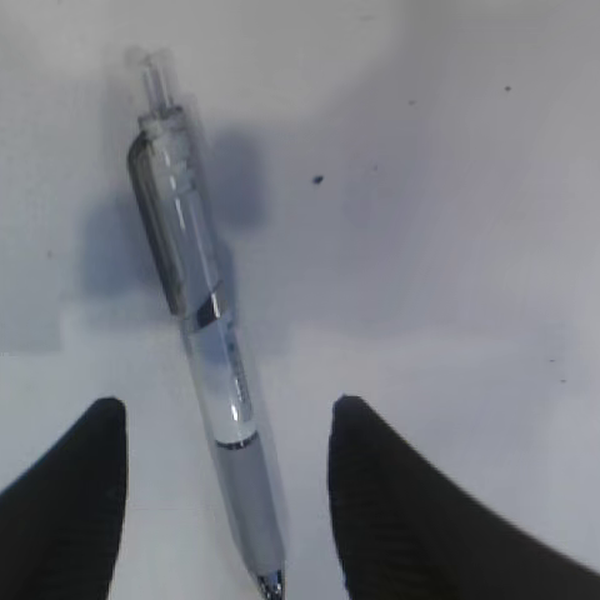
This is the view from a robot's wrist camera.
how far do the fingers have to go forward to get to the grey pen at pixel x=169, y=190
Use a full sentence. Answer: Only counting the approach direction, the grey pen at pixel x=169, y=190 is forward of the fingertip plane by 0.037 metres.
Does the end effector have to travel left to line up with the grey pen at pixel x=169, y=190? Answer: Yes
